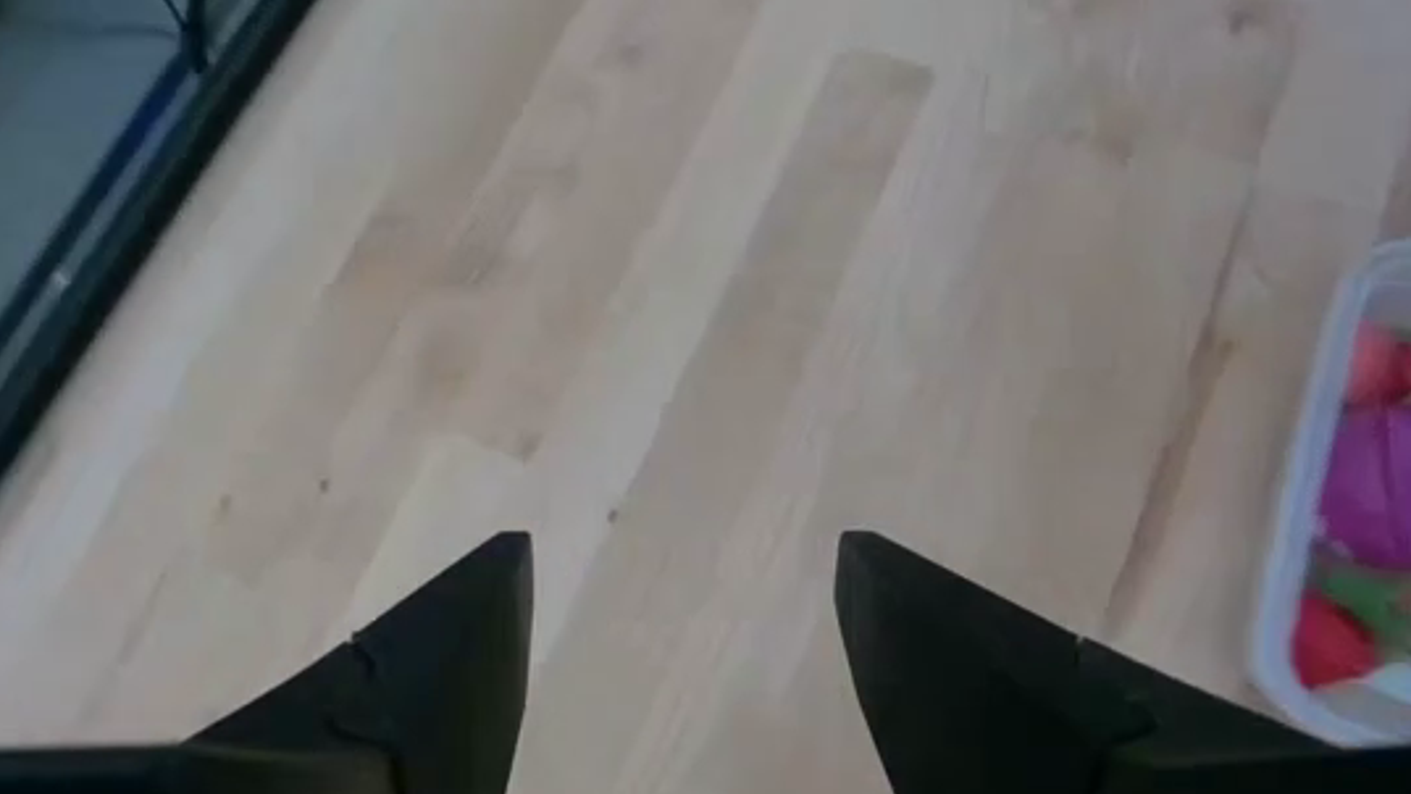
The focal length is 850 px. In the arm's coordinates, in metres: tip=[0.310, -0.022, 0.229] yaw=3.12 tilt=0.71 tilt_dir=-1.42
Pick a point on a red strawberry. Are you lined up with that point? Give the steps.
Red strawberry: pixel (1333, 653)
Going straight down, the gripper lands at: (734, 681)
Gap right in the picture ~ 0.207 m
Gap up in the picture ~ 0.005 m
Picture right, in the arm's axes = (cos(yaw), sin(yaw)) = (cos(3.12), sin(3.12)) = (-1.000, 0.022)
Picture up, in the arm's axes = (-sin(yaw), cos(yaw)) = (-0.022, -1.000)
Move = gap right * picture right + gap up * picture up = 0.207 * (-1.000, 0.022) + 0.005 * (-0.022, -1.000) = (-0.207, 0.000) m
Goal = tip + move = (0.310, -0.022) + (-0.207, 0.000) = (0.103, -0.022) m
Length of the move = sqrt((-0.207)**2 + 0.000**2) = 0.207 m
Lined up (within 0.02 m)? 0.207 >= 0.02, so no
